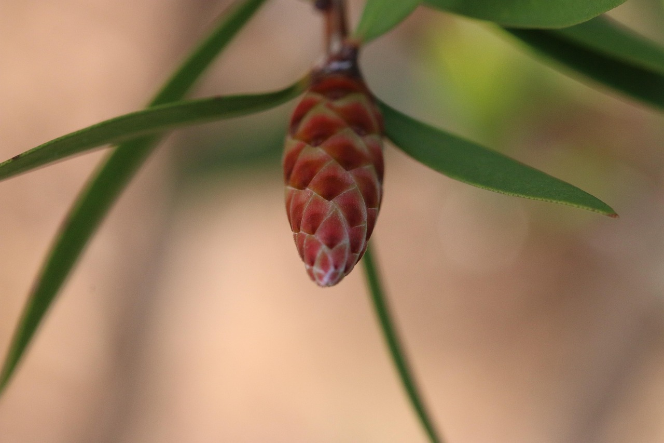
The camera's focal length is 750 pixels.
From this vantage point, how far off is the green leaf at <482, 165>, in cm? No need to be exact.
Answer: 8 cm.
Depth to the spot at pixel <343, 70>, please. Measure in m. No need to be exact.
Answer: 0.10 m.
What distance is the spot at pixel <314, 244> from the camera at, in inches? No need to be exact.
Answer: 3 in.
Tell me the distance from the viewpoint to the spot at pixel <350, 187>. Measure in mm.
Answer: 79 mm.
